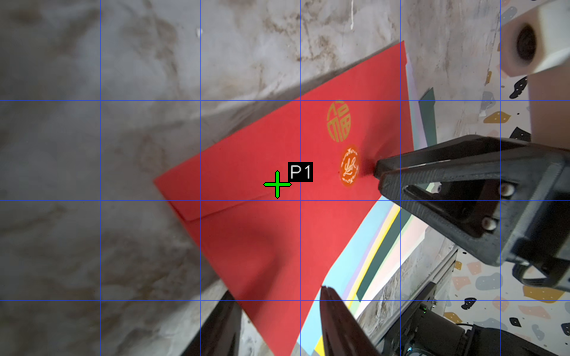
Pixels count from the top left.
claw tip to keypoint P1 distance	0.05 m
